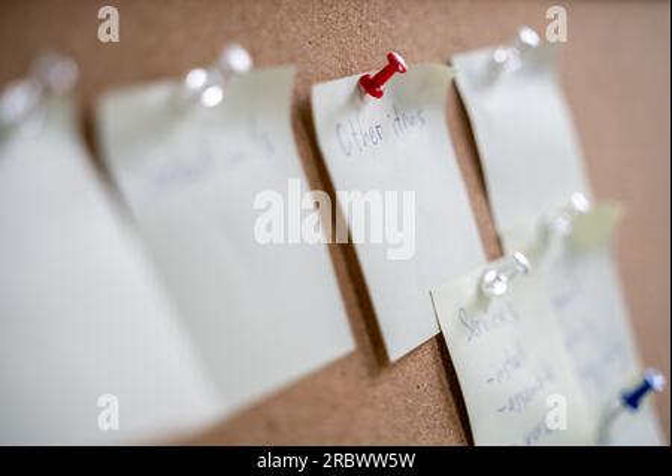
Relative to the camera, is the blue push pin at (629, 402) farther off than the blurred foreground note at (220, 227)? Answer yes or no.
Yes.
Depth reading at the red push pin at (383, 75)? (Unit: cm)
23.6 cm.
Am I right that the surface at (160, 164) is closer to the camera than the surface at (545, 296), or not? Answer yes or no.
Yes.
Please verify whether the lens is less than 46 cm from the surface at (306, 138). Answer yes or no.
Yes.
